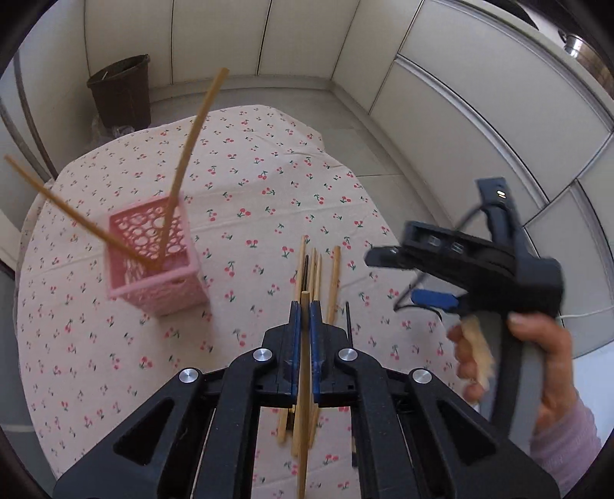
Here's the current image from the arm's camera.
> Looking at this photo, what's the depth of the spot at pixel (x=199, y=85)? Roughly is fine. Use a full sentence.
The estimated depth of the spot at pixel (x=199, y=85) from the camera is 0.81 m.
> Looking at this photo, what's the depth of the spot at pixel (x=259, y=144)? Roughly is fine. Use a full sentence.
The estimated depth of the spot at pixel (x=259, y=144) from the camera is 0.35 m.
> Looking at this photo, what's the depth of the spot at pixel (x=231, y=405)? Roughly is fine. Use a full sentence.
The estimated depth of the spot at pixel (x=231, y=405) from the camera is 0.05 m.
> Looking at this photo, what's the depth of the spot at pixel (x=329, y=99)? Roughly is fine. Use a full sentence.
The estimated depth of the spot at pixel (x=329, y=99) from the camera is 1.05 m.
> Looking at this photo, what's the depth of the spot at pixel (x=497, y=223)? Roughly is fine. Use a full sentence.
The estimated depth of the spot at pixel (x=497, y=223) from the camera is 0.13 m.
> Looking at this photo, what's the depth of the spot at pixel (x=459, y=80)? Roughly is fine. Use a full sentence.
The estimated depth of the spot at pixel (x=459, y=80) from the camera is 0.46 m.
